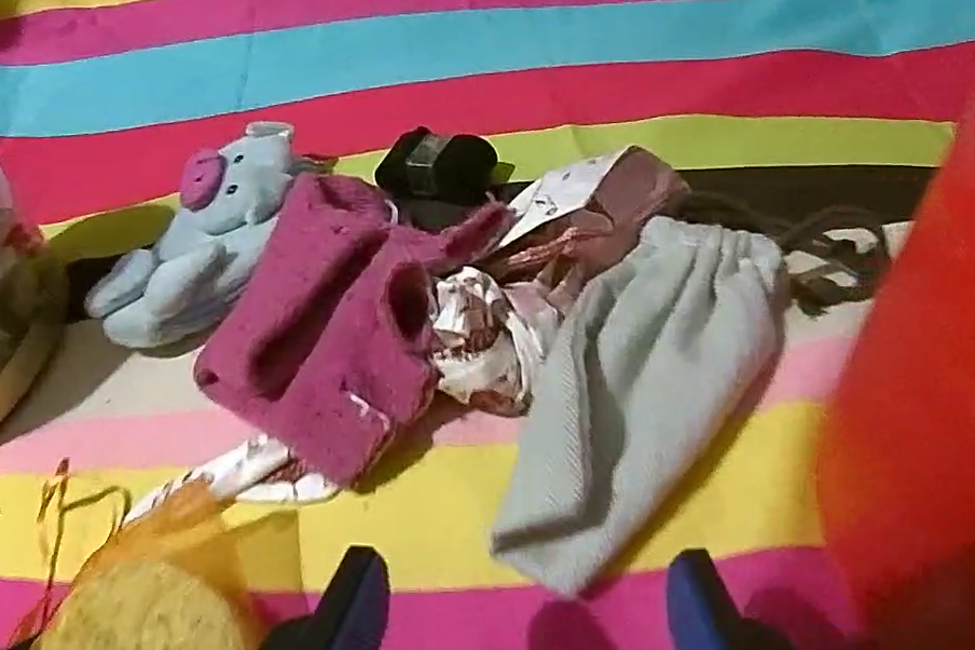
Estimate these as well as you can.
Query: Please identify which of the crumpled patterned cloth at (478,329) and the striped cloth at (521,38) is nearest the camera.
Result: The crumpled patterned cloth.
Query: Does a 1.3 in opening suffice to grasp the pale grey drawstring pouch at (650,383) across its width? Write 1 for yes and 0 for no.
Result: 0
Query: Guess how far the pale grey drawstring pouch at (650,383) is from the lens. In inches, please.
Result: 7.4 in.
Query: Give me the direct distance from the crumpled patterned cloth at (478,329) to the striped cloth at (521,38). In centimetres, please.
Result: 24.9 cm.
